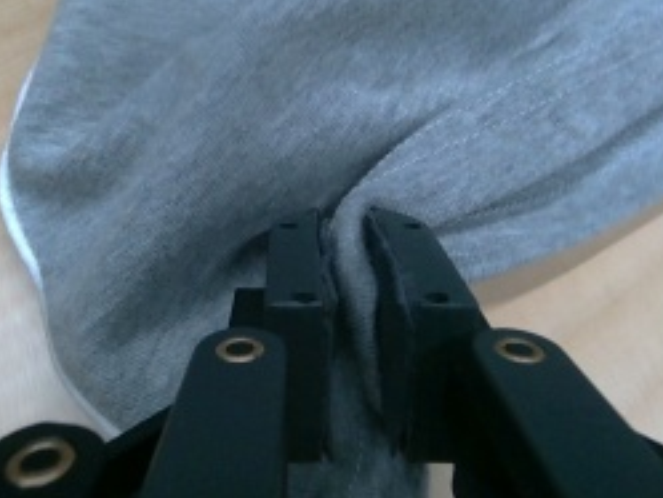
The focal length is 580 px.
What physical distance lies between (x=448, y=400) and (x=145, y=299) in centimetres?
4.9

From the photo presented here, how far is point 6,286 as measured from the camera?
0.110 m

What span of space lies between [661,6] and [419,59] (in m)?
0.064

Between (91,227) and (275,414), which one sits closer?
(275,414)

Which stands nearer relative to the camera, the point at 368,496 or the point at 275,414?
the point at 275,414

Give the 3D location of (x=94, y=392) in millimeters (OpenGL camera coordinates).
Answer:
(-36, -22, -86)

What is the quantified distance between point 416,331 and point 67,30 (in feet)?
0.335

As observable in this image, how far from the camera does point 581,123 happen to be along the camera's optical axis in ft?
0.389

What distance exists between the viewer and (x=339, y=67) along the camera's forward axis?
0.110m

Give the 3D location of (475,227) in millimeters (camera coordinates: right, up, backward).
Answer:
(26, 4, -107)

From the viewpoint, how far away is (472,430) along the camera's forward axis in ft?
0.236

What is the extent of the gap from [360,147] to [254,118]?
21mm

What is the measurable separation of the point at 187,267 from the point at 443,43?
0.233 feet

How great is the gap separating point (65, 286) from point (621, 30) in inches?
5.04

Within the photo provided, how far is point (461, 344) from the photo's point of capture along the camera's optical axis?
7.6 centimetres

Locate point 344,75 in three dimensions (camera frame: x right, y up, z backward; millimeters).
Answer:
(2, 33, -111)

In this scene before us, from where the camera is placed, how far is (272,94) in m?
0.104

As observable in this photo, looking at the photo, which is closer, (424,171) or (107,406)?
(107,406)

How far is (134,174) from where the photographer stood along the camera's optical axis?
101 mm

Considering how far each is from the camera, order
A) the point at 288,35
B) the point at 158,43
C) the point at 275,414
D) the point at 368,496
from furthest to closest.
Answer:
the point at 158,43
the point at 288,35
the point at 368,496
the point at 275,414

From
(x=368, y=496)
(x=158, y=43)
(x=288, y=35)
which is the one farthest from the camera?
(x=158, y=43)

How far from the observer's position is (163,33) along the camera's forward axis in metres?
0.128

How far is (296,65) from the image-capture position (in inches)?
4.19
